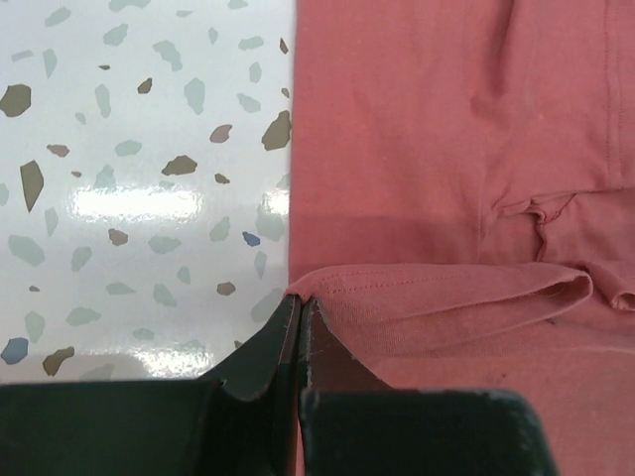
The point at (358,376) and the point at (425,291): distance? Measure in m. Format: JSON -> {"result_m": 0.092}
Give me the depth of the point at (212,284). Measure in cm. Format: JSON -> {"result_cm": 22.0}
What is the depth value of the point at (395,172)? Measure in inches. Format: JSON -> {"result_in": 8.8}
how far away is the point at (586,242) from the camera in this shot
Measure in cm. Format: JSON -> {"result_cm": 24.0}
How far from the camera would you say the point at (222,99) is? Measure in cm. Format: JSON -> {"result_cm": 21.8}
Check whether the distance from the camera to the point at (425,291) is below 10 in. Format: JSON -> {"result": true}
